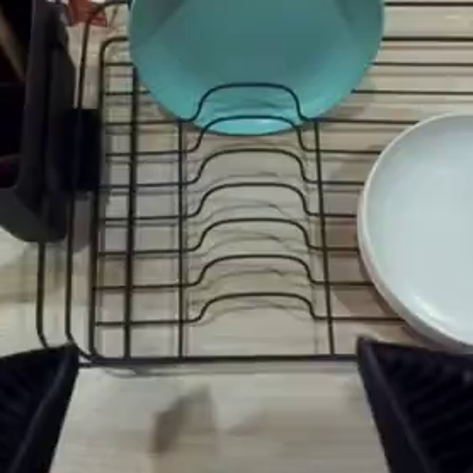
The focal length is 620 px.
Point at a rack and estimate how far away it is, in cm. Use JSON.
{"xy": [203, 271], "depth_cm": 47.9}
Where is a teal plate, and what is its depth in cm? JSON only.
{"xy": [228, 53], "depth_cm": 46.7}
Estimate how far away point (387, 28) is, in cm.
54.0
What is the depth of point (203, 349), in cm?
46.5
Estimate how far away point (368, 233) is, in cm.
42.2
